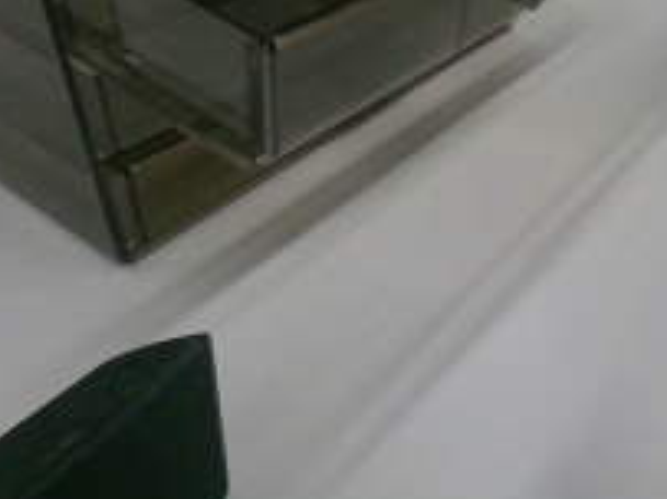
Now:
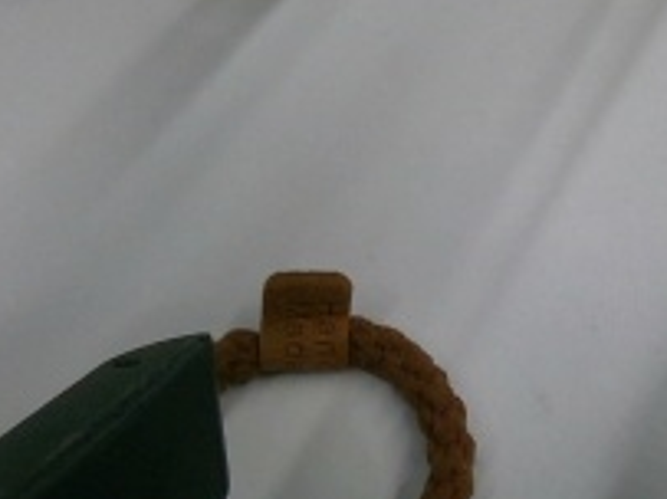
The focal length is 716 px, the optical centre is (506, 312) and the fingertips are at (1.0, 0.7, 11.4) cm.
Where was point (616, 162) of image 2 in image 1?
[429, 424]
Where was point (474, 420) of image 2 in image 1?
out of view
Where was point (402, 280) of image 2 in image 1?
[244, 488]
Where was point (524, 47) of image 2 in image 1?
[381, 339]
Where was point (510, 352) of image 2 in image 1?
out of view
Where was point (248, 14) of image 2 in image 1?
[192, 303]
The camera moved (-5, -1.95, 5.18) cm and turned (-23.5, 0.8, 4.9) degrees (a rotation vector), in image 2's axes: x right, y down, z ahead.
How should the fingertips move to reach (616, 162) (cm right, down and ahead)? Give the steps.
Same point in image 1: (429, 424)
Lens distortion: small
Without the rotation = (429, 424) rotated by (23.5, -0.8, -4.9) degrees = (414, 133)
Shift in x = 414 - 616 = -202 px
Pixels from centre = 414 - 506 = -92 px
Depth = (focal length * move right - pixels from centre * move ahead) / shift = (716 * (-5) - (-92) * 5.18) / (-202) = (-3580 - (-476.56)) / (-202) = -3103.44 / (-202) = 15.4 cm
Right of the camera = (x - centre x) * depth / focal length = (616 - 506) * 15.4 / 716 = 2.4 cm
Down from the camera = (y - centre y) * depth / focal length = (162 - 312) * 15.4 / 716 = -3.2 cm
Offset = (right, down, depth) - fingertips = (2.4, -3.2, 15.4) - (1.0, 0.7, 11.4) = (1.4, -3.9, 4.0) cm
Between the fingers? no
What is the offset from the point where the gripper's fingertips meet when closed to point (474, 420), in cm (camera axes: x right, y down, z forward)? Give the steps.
Same point in image 1: out of view, so can't triangulate
Depth ≈ 13.0 cm
Right of the camera = (x - centre x) * depth / focal length = (474 - 506) * 13.0 / 716 = -0.6 cm
Down from the camera = (y - centre y) * depth / focal length = (420 - 312) * 13.0 / 716 = 2.0 cm
Offset = (right, down, depth) - fingertips = (-0.6, 2.0, 13.0) - (1.0, 0.7, 11.4) = (-1.6, 1.3, 1.6) cm
Between the fingers? maybe
